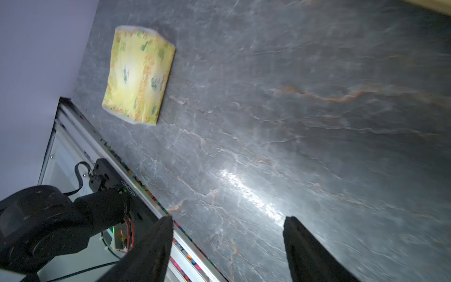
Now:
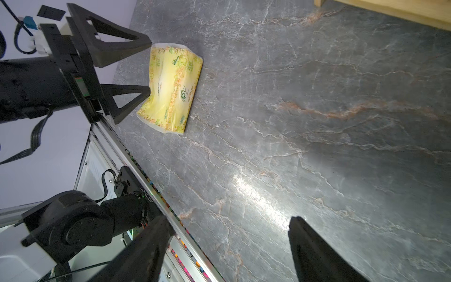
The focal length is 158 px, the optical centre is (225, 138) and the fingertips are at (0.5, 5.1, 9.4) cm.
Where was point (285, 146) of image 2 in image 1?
[283, 132]
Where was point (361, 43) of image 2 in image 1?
[362, 26]
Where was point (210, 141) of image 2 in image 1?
[201, 128]
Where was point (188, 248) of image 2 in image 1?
[178, 241]
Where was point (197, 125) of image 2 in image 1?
[186, 111]
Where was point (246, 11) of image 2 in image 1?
out of view
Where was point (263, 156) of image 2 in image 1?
[260, 142]
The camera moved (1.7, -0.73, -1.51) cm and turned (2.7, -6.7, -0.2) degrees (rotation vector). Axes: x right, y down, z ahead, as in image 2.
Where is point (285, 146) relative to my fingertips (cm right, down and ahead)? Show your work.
Match in image 1: (283, 132)
Lens distortion: small
Corrected for the turn = (283, 132) rotated by (-2.7, 6.7, 0.2) degrees = (305, 140)
Shift in x = 305 - 285 = 20 px
Pixels from centre = 305 - 225 = 80 px
Depth = (focal length * move right - pixels from centre * move ahead) / shift = (158 * 1.7 - 80 * (-1.51)) / 20 = (268.6 - (-120.8)) / 20 = 389.4 / 20 = 19.5 cm
Right of the camera = (x - centre x) * depth / focal length = (285 - 225) * 19.5 / 158 = 7.4 cm
Down from the camera = (y - centre y) * depth / focal length = (146 - 138) * 19.5 / 158 = 1.0 cm
From the fingertips = (right, down, depth) - fingertips = (7.4, 1.0, 19.5) - (0.5, 5.1, 9.4) = (6.9, -4.1, 10.1) cm
Between the fingers? no
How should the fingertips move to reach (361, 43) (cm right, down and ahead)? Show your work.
Match in image 1: (362, 26)
Lens distortion: small
Corrected for the turn = (362, 26) rotated by (-2.7, 6.7, 0.2) degrees = (393, 25)
Shift in x = 393 - 361 = 32 px
Pixels from centre = 393 - 225 = 168 px
Depth = (focal length * move right - pixels from centre * move ahead) / shift = (158 * 1.7 - 168 * (-1.51)) / 32 = (268.6 - (-253.68)) / 32 = 522.28 / 32 = 16.3 cm
Right of the camera ≈ 14.1 cm
Down from the camera ≈ -9.1 cm
From the fingertips = (right, down, depth) - fingertips = (14.1, -9.1, 16.3) - (0.5, 5.1, 9.4) = (13.6, -14.2, 6.9) cm
Between the fingers? no
